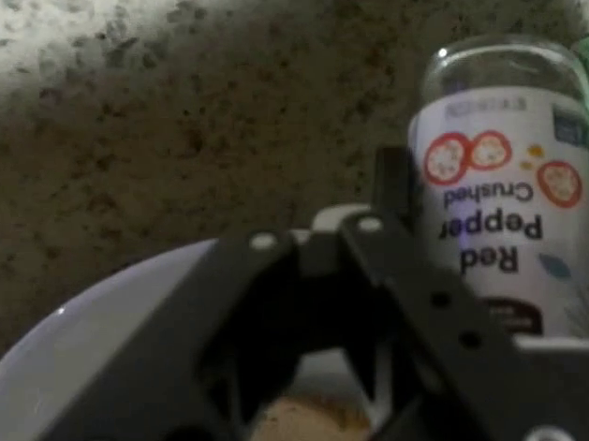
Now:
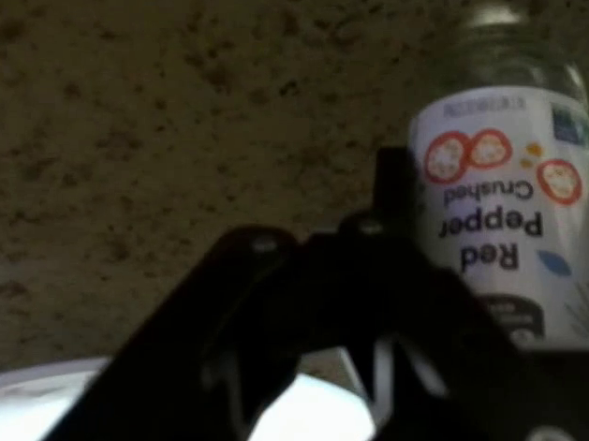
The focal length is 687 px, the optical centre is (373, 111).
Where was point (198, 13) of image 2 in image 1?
out of view
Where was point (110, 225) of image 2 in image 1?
[184, 109]
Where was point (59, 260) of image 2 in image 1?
[143, 160]
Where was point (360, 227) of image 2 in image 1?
on the gripper
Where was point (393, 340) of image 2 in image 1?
on the gripper
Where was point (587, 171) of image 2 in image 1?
on the gripper
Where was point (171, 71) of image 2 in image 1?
out of view
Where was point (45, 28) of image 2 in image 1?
out of view
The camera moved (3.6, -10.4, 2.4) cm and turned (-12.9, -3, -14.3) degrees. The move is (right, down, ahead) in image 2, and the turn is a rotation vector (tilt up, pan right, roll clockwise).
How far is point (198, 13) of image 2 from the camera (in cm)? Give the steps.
In image 1: out of view, so can't triangulate
Estimated depth ≈ 16.9 cm
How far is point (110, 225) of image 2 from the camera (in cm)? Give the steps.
In image 1: (184, 109)
Lens distortion: small
Corrected for the turn = (184, 109) rotated by (12.9, 3, 14.3) degrees = (242, -90)
Shift in y = -90 − 225 = -315 px
Pixels from centre = -90 − 111 = -201 px
Depth = (focal length × move down − pixels from centre × move ahead) ÷ shift = (687 × (-10.4) − (-201) × 2.4) ÷ (-315) = (-7144.8 − (-482.4)) ÷ (-315) = -6662.4 ÷ (-315) = 21.2 cm
